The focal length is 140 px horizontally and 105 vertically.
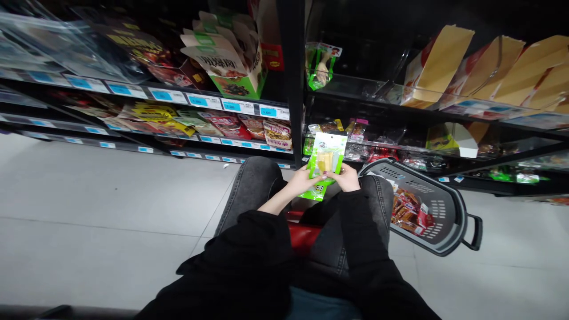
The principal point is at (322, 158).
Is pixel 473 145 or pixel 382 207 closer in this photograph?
pixel 382 207

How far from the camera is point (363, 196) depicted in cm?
34.6

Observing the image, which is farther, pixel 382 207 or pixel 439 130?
pixel 439 130

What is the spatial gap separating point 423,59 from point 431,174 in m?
0.919

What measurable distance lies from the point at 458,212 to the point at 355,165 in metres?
0.552

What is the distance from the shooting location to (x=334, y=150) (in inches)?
14.72

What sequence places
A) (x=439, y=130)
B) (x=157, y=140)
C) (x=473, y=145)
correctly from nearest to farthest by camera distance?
1. (x=473, y=145)
2. (x=439, y=130)
3. (x=157, y=140)

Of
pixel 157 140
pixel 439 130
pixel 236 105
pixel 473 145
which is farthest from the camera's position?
pixel 157 140

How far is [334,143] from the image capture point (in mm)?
373

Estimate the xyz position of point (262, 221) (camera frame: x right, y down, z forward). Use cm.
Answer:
(-12.0, 16.6, 28.5)

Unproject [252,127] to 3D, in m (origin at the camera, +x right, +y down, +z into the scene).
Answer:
(-0.250, -0.150, 0.511)

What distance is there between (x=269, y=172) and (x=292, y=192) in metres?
0.113

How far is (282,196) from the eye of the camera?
322 millimetres

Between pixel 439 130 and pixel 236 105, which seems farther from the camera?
pixel 439 130

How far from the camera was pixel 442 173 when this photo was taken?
0.953m

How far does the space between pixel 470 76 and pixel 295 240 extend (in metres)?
0.733

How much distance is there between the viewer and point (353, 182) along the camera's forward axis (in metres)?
0.349

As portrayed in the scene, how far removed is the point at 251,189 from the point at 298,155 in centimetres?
33.7

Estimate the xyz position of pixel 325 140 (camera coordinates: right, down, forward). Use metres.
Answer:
(0.007, -0.063, 0.367)

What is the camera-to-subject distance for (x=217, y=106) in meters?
0.376

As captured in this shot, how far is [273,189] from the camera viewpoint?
0.380 m

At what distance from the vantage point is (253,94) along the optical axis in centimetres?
35.1

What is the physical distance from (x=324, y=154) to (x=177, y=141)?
1004 millimetres
